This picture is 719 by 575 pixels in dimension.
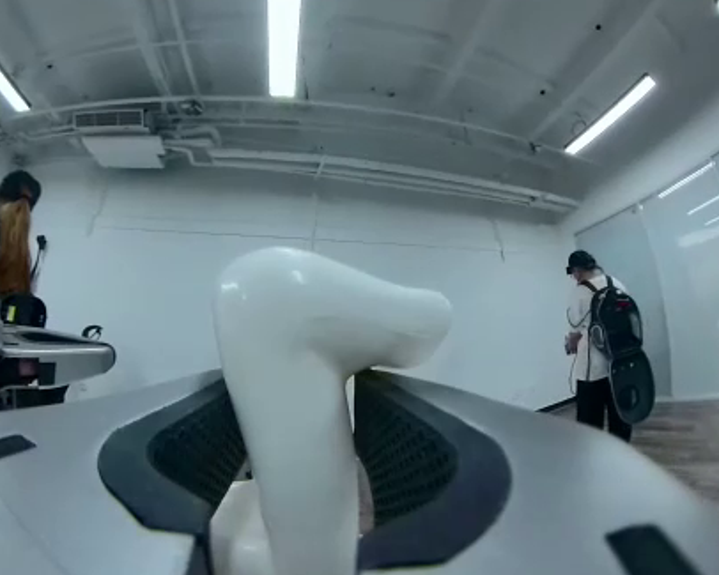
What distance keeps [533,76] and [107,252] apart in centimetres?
524.2

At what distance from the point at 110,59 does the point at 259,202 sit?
7.271 feet

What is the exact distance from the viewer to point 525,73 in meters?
2.317

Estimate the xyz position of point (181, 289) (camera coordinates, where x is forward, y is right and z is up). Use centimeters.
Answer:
(224.5, -170.4, -7.9)

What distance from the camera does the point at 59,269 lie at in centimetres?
177.9

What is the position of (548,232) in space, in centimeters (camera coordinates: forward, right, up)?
(389.6, 303.0, 73.7)

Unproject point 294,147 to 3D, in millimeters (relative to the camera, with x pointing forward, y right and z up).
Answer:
(2607, -685, 1539)

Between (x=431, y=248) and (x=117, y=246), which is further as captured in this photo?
(x=431, y=248)

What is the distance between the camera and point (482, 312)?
323.0cm

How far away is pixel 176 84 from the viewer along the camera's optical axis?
5.808 ft

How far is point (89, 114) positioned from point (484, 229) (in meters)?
4.811

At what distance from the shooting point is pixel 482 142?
9.939 ft

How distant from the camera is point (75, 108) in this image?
1246 millimetres

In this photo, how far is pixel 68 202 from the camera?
1862 millimetres

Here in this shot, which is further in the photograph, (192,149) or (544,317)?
(544,317)

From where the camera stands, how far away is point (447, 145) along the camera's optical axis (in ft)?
10.677

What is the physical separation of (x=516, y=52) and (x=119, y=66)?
13.749 feet

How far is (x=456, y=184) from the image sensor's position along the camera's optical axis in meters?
2.951

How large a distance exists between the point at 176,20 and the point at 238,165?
1433 millimetres

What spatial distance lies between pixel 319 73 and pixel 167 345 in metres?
3.191

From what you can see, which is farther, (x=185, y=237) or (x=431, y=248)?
(x=431, y=248)
